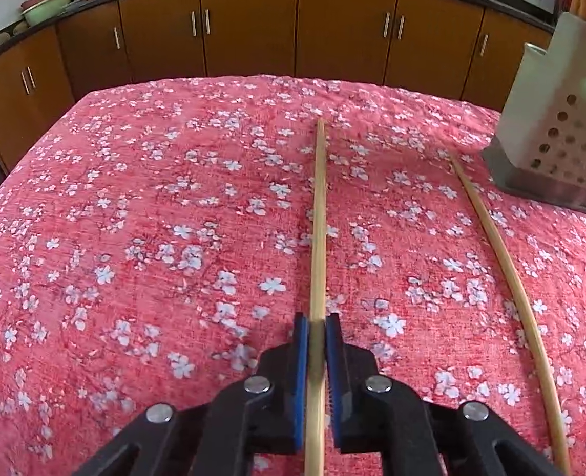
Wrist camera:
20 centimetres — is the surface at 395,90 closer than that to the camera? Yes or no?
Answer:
No
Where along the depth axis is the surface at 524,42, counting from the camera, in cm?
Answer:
About 88.3 centimetres
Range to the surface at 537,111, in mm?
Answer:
About 143 millimetres
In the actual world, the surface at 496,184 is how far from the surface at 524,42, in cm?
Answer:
About 135.9 centimetres
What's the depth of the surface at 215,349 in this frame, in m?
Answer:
About 0.120 metres
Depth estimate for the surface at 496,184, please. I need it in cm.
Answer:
About 19.5 centimetres
